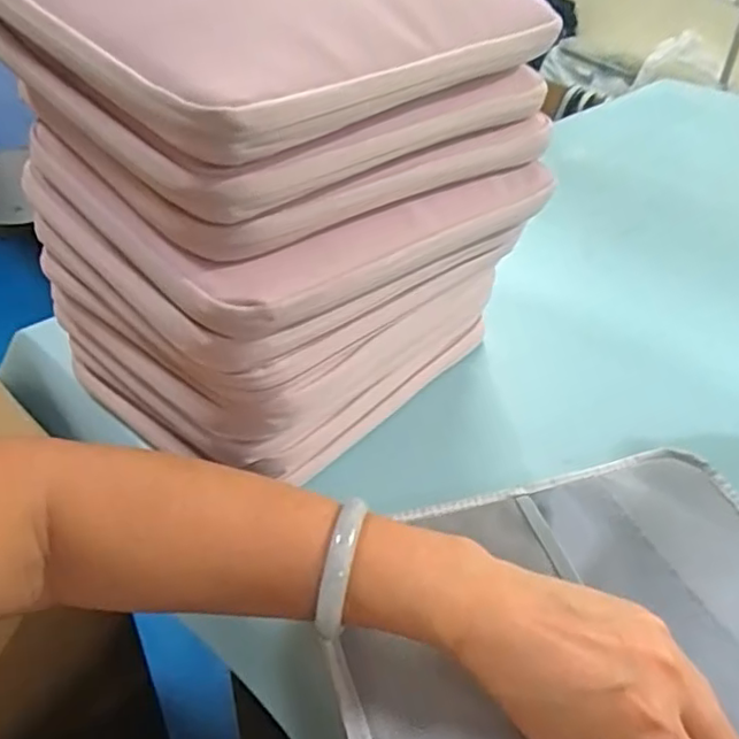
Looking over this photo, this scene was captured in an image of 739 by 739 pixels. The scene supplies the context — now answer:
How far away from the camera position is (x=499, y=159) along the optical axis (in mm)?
436

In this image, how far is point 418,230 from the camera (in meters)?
0.39

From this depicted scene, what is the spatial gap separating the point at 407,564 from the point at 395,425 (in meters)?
0.22

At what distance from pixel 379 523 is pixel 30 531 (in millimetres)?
152

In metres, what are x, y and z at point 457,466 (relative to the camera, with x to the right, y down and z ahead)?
(0.070, 0.077, 0.547)

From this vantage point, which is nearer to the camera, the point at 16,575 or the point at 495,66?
the point at 16,575

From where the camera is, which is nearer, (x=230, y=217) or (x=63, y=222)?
(x=230, y=217)

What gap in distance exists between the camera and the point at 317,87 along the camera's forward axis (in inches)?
11.53

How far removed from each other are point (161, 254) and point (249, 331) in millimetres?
58

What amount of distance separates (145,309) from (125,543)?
0.12 meters

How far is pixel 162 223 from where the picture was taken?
322mm

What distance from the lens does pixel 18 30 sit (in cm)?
31.3

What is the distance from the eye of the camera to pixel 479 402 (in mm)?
572

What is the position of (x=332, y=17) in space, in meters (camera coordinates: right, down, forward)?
(-0.017, -0.163, 0.316)

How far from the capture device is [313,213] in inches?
13.25

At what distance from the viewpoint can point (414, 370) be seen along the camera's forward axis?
1.684ft

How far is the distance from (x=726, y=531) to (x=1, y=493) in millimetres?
407

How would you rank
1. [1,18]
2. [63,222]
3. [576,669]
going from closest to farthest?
[576,669], [1,18], [63,222]

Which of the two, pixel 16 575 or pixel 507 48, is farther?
pixel 507 48

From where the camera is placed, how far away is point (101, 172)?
0.34 m

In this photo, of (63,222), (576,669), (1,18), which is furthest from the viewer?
(63,222)

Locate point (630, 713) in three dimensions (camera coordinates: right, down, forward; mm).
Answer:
(103, 136, 272)

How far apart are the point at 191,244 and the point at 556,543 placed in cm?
27.4
